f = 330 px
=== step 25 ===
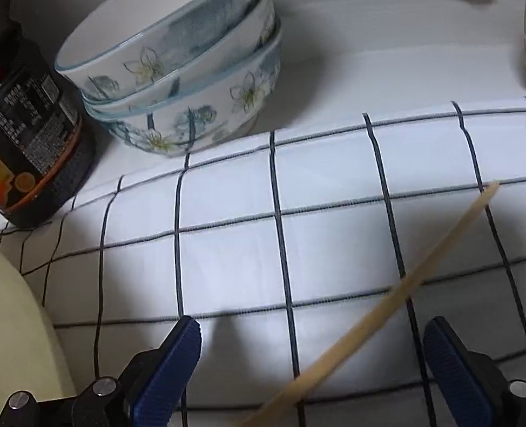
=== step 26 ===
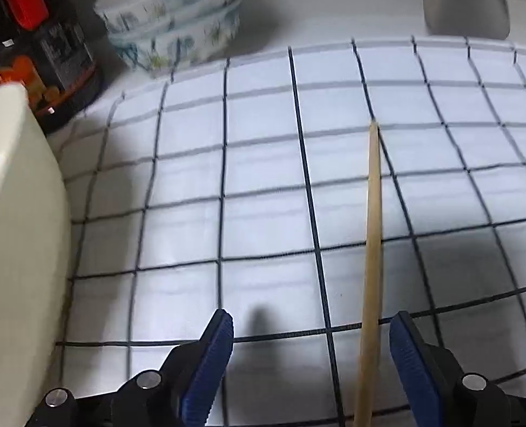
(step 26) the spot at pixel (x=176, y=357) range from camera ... 89 millimetres
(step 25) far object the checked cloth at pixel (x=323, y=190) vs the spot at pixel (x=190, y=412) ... The checked cloth at pixel (x=323, y=190)
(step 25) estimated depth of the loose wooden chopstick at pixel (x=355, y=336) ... 114 millimetres
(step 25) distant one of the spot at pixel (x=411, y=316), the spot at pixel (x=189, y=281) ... The spot at pixel (x=189, y=281)
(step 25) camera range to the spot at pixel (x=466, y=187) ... 130 millimetres
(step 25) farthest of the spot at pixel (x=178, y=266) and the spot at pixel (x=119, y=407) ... The spot at pixel (x=178, y=266)
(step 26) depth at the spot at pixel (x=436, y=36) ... 231 millimetres
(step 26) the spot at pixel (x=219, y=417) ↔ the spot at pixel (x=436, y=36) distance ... 318 millimetres
